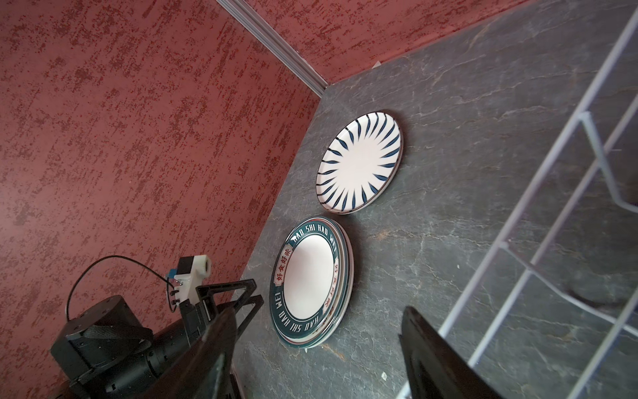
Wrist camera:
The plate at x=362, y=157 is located 37 centimetres from the end effector's fingertips.
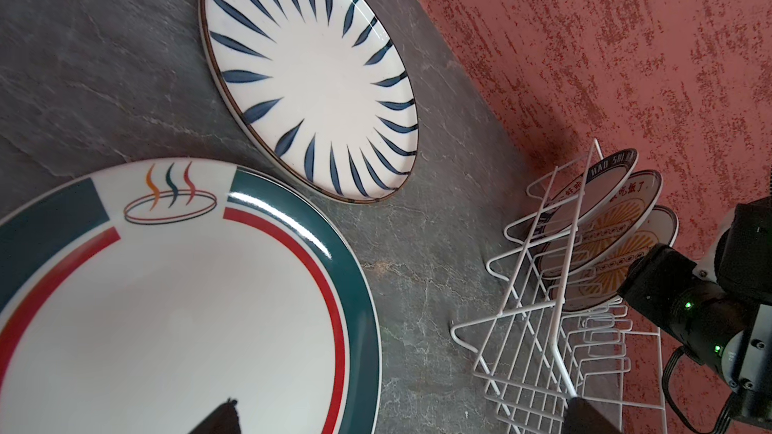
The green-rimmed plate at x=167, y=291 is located 13 centimetres from the end effector's fingertips.
